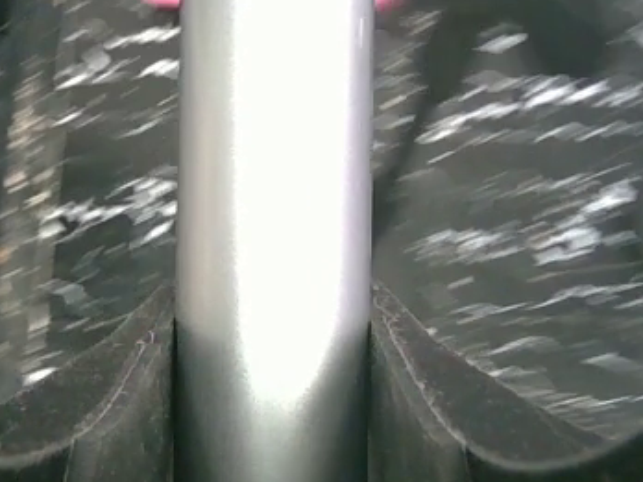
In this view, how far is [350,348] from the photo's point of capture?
11.4 centimetres

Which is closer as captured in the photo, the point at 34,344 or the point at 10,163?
the point at 34,344

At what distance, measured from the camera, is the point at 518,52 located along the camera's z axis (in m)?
0.617

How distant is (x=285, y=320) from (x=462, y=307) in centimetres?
42.0

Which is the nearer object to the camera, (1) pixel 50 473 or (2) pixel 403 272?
(1) pixel 50 473

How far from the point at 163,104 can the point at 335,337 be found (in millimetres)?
469

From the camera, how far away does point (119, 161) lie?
0.523m

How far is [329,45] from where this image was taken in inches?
4.40

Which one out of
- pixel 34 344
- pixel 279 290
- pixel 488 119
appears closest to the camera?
pixel 279 290

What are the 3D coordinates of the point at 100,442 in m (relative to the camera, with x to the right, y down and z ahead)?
(-0.022, 0.020, 0.071)

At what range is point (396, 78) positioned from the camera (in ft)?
1.929

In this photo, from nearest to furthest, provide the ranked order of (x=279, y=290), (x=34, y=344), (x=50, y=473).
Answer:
(x=50, y=473)
(x=279, y=290)
(x=34, y=344)

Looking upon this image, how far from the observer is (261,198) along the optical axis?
109 mm

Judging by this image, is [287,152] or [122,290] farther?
[122,290]

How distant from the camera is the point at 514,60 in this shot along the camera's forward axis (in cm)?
61.3

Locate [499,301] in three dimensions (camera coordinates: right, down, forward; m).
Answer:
(0.125, 0.042, 0.521)

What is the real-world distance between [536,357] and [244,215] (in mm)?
436

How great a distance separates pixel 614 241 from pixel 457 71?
0.182 meters

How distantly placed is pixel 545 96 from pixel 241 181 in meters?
0.541

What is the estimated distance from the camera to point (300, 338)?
110mm

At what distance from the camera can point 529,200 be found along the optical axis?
0.558m

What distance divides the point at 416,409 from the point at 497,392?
0.042ft

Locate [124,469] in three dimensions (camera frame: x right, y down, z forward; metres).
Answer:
(-0.022, 0.025, 0.080)
